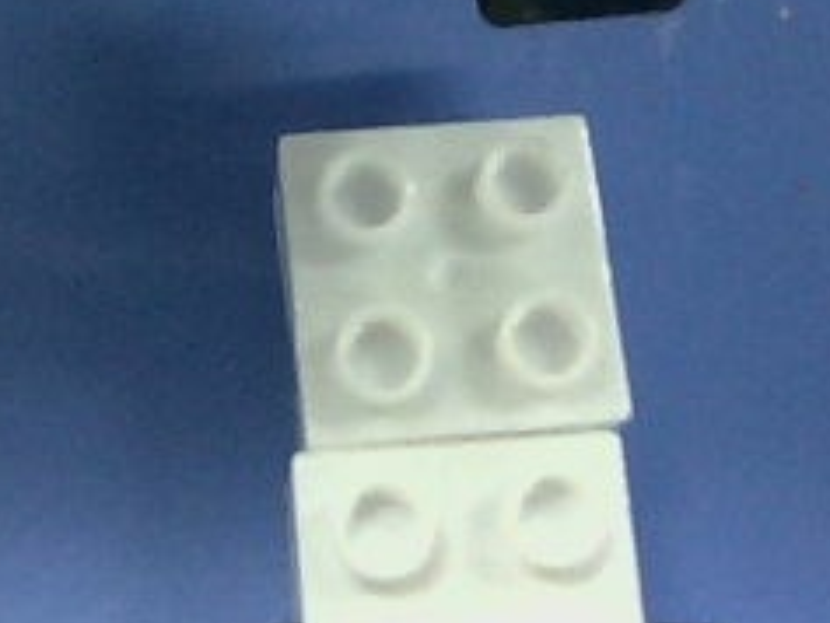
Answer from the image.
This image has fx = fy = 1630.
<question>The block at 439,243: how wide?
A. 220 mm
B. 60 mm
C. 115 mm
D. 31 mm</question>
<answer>D</answer>
